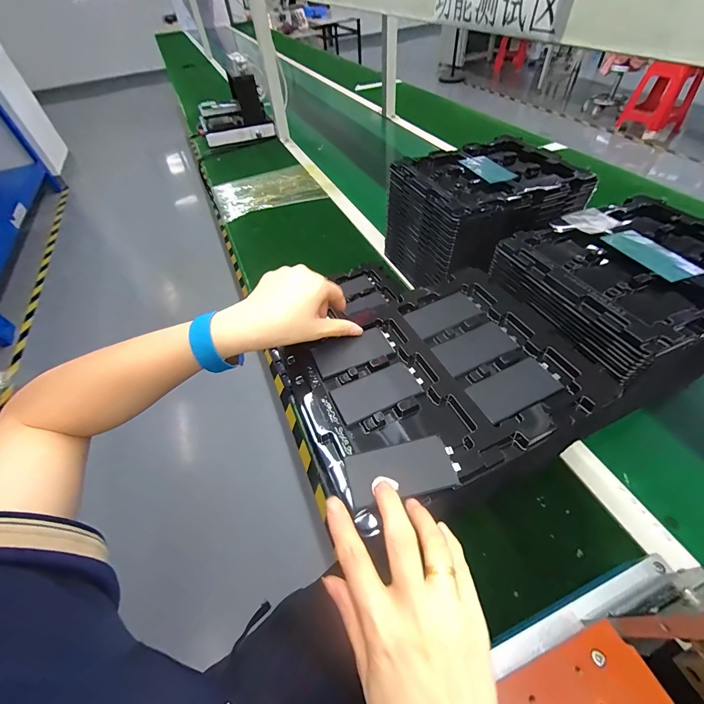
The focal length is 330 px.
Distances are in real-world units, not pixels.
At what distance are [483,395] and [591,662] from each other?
20.3 centimetres

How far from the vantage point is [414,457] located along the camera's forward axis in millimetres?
278

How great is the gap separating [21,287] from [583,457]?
108.85 inches

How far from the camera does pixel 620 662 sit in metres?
0.233

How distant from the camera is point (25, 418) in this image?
0.277 m

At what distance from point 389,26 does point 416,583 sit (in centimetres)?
150.1

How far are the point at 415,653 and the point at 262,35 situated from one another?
1.394 metres

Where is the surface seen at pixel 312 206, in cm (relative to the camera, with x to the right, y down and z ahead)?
(-10.9, -39.8, 90.6)

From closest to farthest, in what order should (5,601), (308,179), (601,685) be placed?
(5,601)
(601,685)
(308,179)

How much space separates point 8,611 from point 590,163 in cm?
133.4

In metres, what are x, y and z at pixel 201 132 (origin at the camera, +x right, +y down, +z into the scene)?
(-0.535, -0.781, 1.182)

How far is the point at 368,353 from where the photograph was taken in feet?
1.195

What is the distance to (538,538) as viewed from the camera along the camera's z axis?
38.4 centimetres

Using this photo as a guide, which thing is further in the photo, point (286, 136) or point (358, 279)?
point (286, 136)

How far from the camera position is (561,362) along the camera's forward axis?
0.331 meters

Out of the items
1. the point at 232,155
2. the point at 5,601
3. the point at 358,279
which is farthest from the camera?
the point at 232,155

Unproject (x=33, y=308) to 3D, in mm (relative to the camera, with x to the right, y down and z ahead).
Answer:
(-1986, -271, 2070)

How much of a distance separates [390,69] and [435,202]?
3.396 ft

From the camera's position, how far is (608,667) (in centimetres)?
23.3

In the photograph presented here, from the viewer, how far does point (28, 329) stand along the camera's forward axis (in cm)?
196.9

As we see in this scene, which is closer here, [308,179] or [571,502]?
[571,502]

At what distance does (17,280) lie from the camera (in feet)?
6.410
